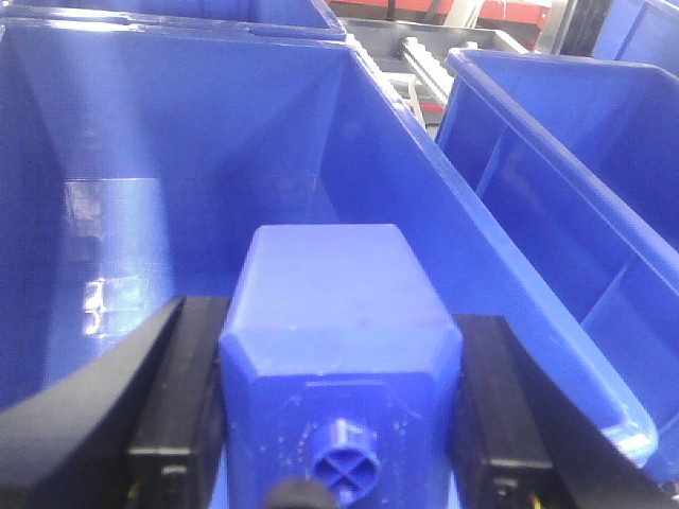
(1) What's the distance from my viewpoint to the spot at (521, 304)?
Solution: 0.33 m
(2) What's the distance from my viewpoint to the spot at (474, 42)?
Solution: 1.20 m
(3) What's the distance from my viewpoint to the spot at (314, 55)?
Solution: 0.56 m
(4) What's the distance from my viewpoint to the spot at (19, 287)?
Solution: 0.42 m
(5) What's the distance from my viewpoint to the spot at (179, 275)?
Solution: 0.50 m
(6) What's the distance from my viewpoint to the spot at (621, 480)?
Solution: 0.06 m
